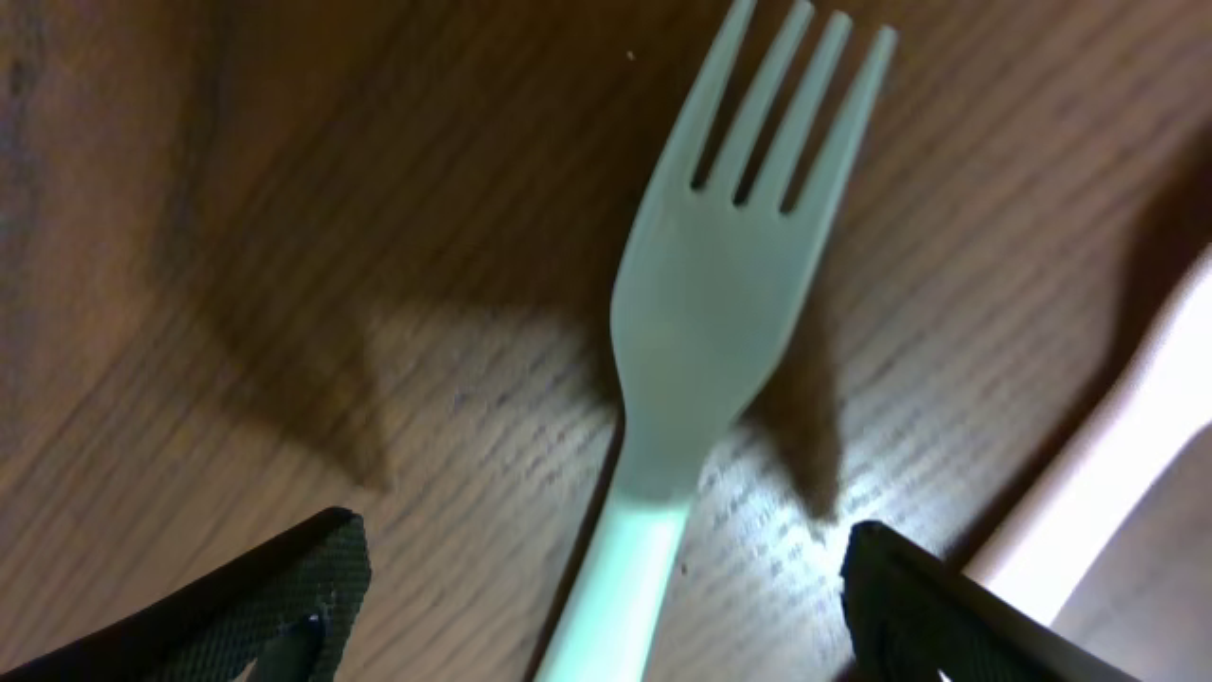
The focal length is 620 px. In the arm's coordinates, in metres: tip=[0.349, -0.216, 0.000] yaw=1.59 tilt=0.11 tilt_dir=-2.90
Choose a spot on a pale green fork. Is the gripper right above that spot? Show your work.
Pale green fork: pixel (722, 258)
Where the gripper would land: (601, 521)
Gap right in the picture ≈ 0.018 m
Gap up in the picture ≈ 0.046 m
Picture right, in the arm's axes = (cos(yaw), sin(yaw)) = (cos(1.59), sin(1.59)) = (-0.019, 1.000)
Picture up, in the arm's axes = (-sin(yaw), cos(yaw)) = (-1.000, -0.019)
Move = gap right · picture right + gap up · picture up = 0.018 · (-0.019, 1.000) + 0.046 · (-1.000, -0.019) = (-0.046, 0.017) m
Goal = tip + move = (0.349, -0.216) + (-0.046, 0.017) = (0.303, -0.199) m
Length of the move = √((-0.046)² + 0.017²) = 0.049 m
Lined up (within 0.02 m)? 0.049 ≥ 0.02, so no
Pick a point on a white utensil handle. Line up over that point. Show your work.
White utensil handle: pixel (1036, 557)
Where the gripper would land: (601, 521)
Gap right in the picture ≈ 0.074 m
Gap up in the picture ≈ -0.005 m
Picture right, in the arm's axes = (cos(yaw), sin(yaw)) = (cos(1.59), sin(1.59)) = (-0.019, 1.000)
Picture up, in the arm's axes = (-sin(yaw), cos(yaw)) = (-1.000, -0.019)
Move = gap right · picture right + gap up · picture up = 0.074 · (-0.019, 1.000) + (-0.005) · (-1.000, -0.019) = (0.004, 0.074) m
Goal = tip + move = (0.349, -0.216) + (0.004, 0.074) = (0.353, -0.142) m
Length of the move = √(0.004² + 0.074²) = 0.074 m
Lined up before moving (within 0.02 m)? 0.074 ≥ 0.02, so no
